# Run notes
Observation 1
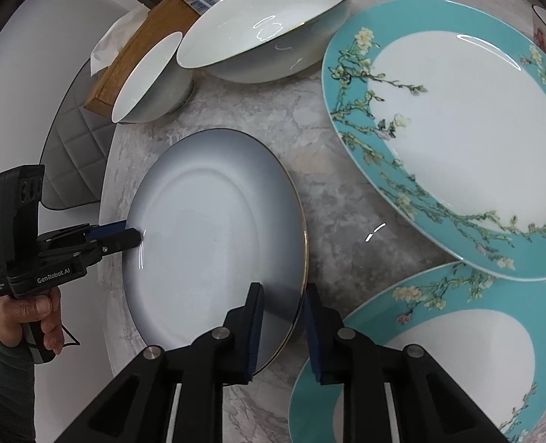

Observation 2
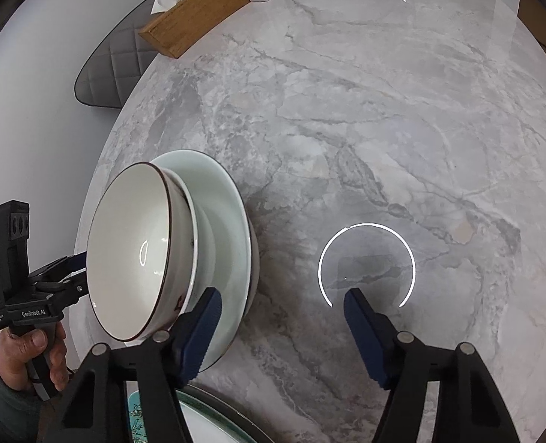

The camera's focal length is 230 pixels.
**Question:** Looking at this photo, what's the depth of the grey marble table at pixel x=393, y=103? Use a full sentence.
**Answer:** The distance between the lens and the grey marble table at pixel x=393, y=103 is 0.161 m.

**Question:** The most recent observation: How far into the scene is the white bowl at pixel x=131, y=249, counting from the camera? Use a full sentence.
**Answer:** The white bowl at pixel x=131, y=249 has a depth from the camera of 0.150 m.

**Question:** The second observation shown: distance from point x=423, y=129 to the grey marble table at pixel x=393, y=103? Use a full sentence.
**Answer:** The estimated distance from the grey marble table at pixel x=393, y=103 to point x=423, y=129 is 0.035 m.

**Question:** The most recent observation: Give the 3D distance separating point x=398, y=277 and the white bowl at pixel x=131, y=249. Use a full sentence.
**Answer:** A straight line from point x=398, y=277 to the white bowl at pixel x=131, y=249 would be 0.193 m long.

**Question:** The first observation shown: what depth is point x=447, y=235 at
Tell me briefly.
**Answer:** The distance between the lens and point x=447, y=235 is 0.079 m.

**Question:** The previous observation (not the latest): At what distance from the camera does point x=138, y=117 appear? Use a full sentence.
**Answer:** From where the picture was taken, point x=138, y=117 is about 0.191 m away.

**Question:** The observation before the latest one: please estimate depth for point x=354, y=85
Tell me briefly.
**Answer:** In camera coordinates, point x=354, y=85 has a depth of 0.124 m.

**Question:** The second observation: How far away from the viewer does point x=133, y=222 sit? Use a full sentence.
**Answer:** From the look of it, point x=133, y=222 is 0.149 m from the camera.

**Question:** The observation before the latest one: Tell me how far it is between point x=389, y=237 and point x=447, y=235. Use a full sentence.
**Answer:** In the real scene, point x=389, y=237 and point x=447, y=235 are separated by 0.038 m, point to point.

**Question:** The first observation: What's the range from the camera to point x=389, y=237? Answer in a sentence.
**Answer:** The distance from the camera to point x=389, y=237 comes out to 0.116 m.

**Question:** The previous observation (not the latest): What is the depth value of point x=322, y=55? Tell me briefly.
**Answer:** The range from the camera to point x=322, y=55 is 0.140 m.

